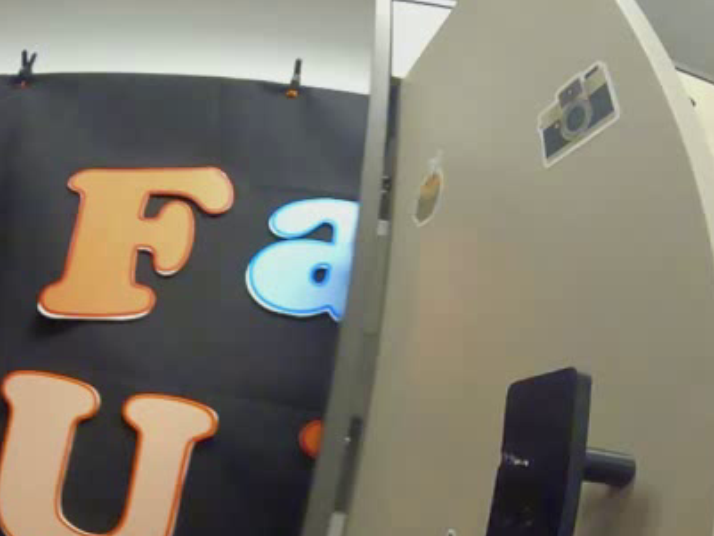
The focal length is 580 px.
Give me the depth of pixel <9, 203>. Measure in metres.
0.851 metres
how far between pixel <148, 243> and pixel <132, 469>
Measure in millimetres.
391 millimetres
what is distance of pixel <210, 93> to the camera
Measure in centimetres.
104.3 centimetres
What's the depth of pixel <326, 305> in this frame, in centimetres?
83.6 centimetres
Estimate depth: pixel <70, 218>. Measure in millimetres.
845 millimetres
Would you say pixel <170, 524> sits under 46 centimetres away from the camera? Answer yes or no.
No
